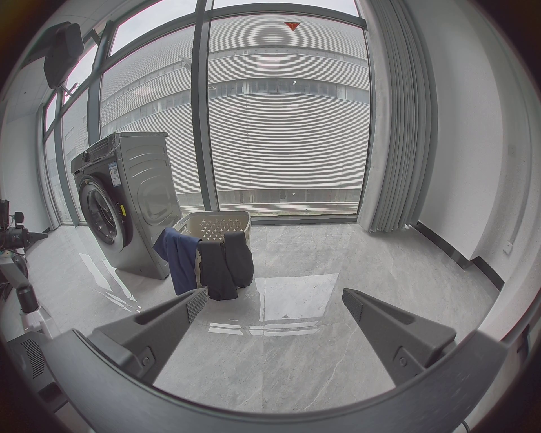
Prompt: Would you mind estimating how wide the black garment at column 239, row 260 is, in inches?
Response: My estimate is 4.4 in.

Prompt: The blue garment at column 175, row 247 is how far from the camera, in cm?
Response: It's roughly 54.5 cm from the lens.

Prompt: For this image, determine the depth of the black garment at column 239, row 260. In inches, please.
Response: Roughly 22.4 in.

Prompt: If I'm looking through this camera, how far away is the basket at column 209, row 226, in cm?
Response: Roughly 81.6 cm.

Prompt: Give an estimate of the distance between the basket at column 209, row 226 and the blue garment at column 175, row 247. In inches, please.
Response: I'd say 11.2 in.

